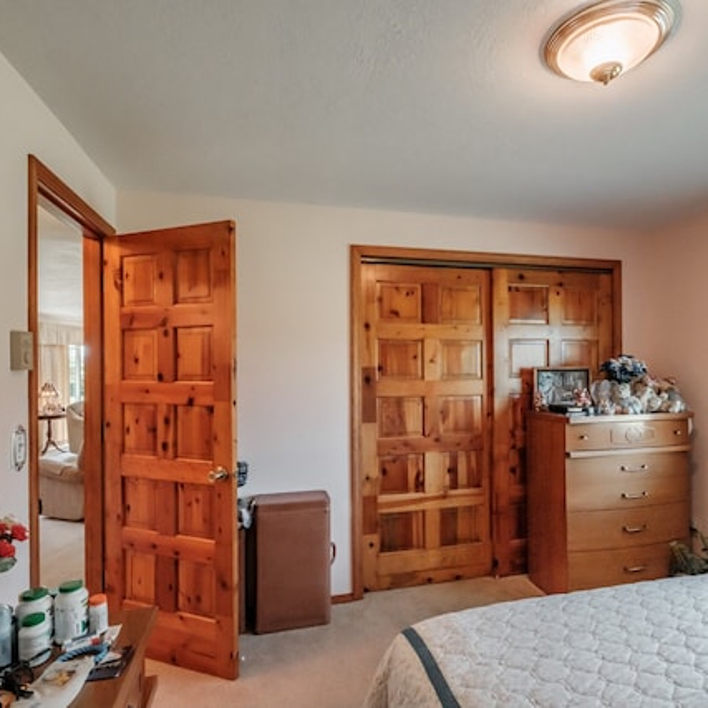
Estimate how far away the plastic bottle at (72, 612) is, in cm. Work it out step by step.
Opposite edges: (71, 580), (70, 640)
Actual size: about 15.5 cm
Size in the image = sqrt((71 - 70)^2 + (640 - 580)^2) = 60 px
Focal length: about 450 px
Distance from the camera = focal length * actual size / size in the image = 450 * 15.5 / 60 = 116.2 cm
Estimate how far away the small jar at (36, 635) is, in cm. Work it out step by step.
Opposite edges: (35, 612), (35, 666)
Actual size: about 12.9 cm
Size in the image = 666 - 612 = 54 px
Distance from the camera = focal length * actual size / size in the image = 450 * 12.9 / 54 = 107.5 cm
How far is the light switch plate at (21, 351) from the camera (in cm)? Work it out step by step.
Opposite edges: (20, 330), (20, 371)
Actual size: about 13.4 cm
Size in the image = 371 - 330 = 41 px
Distance from the camera = focal length * actual size / size in the image = 450 * 13.4 / 41 = 147.1 cm
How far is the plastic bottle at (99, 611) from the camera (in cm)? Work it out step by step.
Opposite edges: (97, 593), (98, 634)
Actual size: about 11.1 cm
Size in the image = sqrt((98 - 97)^2 + (634 - 593)^2) = 41 px
Distance from the camera = focal length * actual size / size in the image = 450 * 11.1 / 41 = 121.8 cm
